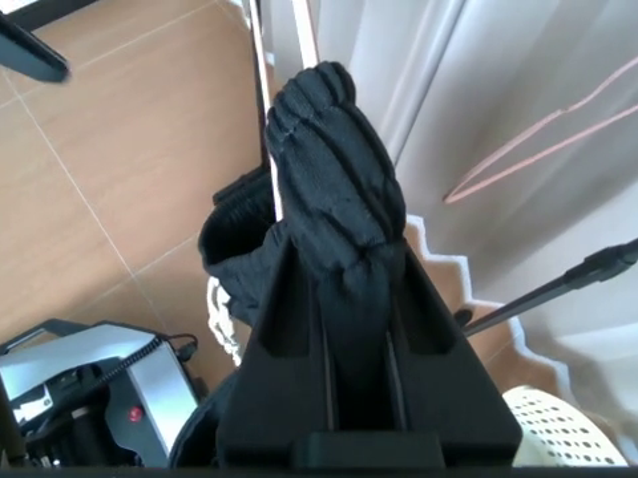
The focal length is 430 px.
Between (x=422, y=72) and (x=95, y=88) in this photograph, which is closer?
(x=422, y=72)

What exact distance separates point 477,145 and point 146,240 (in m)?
0.99

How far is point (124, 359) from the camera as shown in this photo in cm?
94.1

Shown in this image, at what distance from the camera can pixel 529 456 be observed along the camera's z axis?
1.14 m

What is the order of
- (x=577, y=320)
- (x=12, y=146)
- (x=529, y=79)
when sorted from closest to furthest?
(x=529, y=79) → (x=577, y=320) → (x=12, y=146)

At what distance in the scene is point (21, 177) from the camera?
1347mm

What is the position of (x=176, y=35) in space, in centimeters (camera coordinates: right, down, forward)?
(-57.1, -81.5, 168.3)

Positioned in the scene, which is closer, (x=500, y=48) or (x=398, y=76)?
(x=500, y=48)

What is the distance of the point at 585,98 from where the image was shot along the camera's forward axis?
699 mm

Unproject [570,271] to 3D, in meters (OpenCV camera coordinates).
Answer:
(0.316, 0.041, 0.541)

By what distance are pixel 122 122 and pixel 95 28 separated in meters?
0.48

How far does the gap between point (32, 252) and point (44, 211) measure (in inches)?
5.50

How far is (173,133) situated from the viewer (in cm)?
149.6

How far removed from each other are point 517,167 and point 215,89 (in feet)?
3.72

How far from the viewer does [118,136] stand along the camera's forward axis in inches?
57.53

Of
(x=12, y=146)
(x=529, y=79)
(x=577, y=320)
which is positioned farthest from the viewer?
(x=12, y=146)

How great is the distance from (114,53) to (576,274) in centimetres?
171.3

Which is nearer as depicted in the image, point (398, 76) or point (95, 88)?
point (398, 76)

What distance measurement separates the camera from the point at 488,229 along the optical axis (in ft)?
3.83

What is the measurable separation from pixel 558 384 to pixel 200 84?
5.128 feet

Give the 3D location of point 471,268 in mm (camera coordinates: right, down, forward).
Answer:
(466, 92, 1319)

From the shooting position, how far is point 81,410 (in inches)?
36.92

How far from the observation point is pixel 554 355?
1204 millimetres
